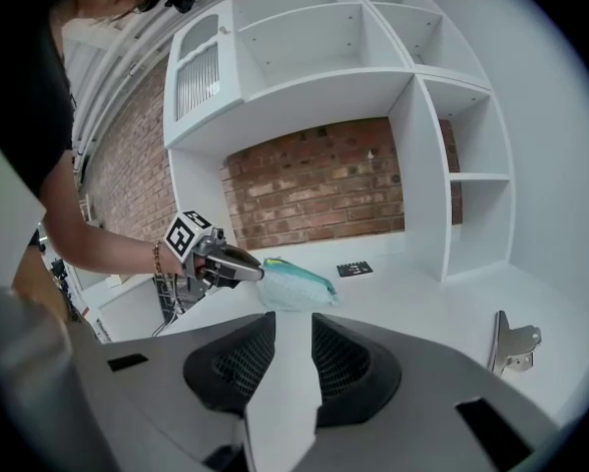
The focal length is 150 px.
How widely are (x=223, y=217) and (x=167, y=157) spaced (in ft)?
2.132

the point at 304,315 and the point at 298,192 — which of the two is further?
the point at 298,192

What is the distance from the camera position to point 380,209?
0.568 metres

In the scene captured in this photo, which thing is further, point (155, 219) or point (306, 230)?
point (155, 219)

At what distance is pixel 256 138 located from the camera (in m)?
0.501

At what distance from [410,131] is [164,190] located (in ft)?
4.076

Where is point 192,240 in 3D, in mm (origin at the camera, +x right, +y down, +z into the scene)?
(-168, 5, 222)

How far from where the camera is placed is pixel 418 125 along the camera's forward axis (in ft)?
0.871

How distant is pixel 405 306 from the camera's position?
0.830 feet

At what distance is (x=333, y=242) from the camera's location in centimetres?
54.8

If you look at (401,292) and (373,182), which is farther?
(373,182)

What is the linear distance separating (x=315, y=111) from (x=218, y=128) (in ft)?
0.955

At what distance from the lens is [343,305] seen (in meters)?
0.311

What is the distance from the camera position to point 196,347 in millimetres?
43

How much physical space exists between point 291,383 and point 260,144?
2.522 feet

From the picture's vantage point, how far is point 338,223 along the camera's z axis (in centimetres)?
62.0

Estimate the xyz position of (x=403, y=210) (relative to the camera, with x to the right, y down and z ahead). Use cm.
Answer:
(45.2, -10.8, 54.6)

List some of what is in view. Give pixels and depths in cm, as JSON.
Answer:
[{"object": "pouch", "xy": [297, 285], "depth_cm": 27.0}]
